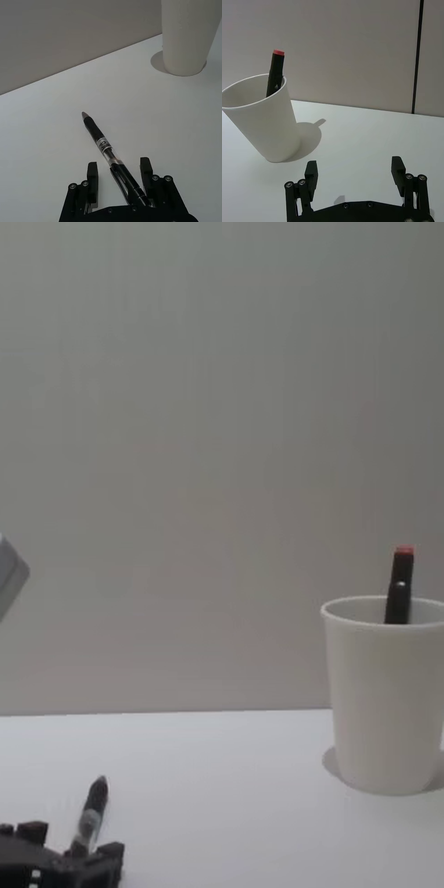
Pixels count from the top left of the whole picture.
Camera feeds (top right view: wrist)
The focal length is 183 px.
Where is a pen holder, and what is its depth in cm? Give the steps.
Location: (262, 121)
Endpoints: (244, 135), (288, 94)
Apparent size = √((288 − 244)² + (135 − 94)²) = 60 px
Actual size ≈ 8.2 cm
Depth = focal length × actual size / apparent size = 183 × 8.2 / 60 = 25.0 cm
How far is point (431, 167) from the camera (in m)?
0.256
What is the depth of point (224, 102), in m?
0.244
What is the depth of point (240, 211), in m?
0.258
